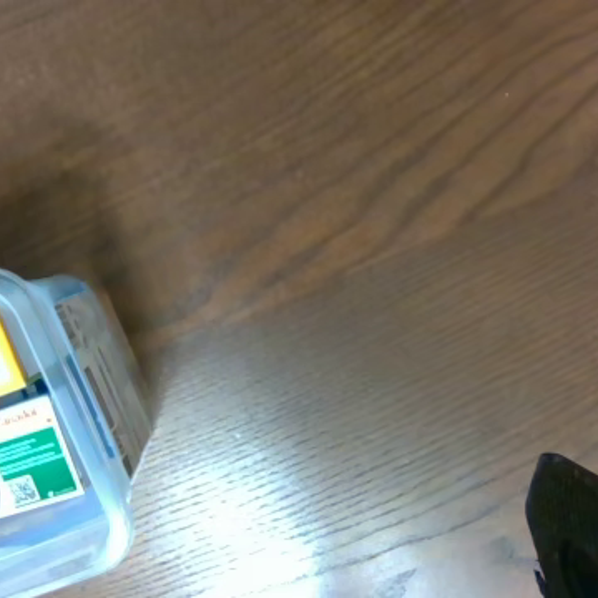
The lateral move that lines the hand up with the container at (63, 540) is 10cm left.
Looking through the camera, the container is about 26cm away.
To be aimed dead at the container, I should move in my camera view down.
